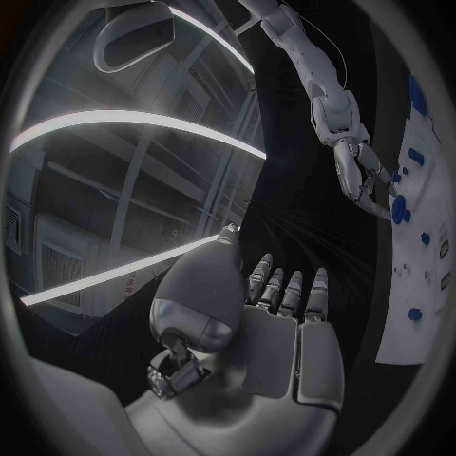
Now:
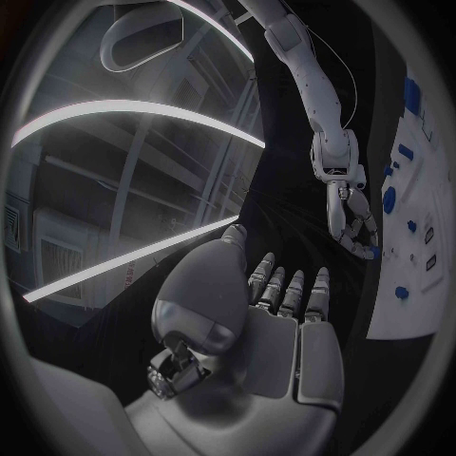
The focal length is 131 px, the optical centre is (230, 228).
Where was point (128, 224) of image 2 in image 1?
[129, 234]
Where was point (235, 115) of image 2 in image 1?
[236, 127]
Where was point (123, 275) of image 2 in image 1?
[124, 285]
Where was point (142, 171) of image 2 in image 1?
[144, 182]
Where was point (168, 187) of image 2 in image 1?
[170, 198]
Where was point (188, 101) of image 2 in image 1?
[190, 113]
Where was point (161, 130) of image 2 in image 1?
[162, 142]
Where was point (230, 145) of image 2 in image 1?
[231, 157]
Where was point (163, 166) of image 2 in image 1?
[165, 178]
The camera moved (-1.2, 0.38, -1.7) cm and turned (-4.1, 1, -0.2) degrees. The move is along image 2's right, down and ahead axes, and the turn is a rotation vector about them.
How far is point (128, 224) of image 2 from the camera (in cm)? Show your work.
Match in image 1: (129, 234)
Lens distortion: too large to triangulate
Depth: about 193.9 cm
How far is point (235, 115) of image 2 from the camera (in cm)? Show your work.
Match in image 1: (236, 127)
Lens distortion: too large to triangulate
Depth: about 268.9 cm
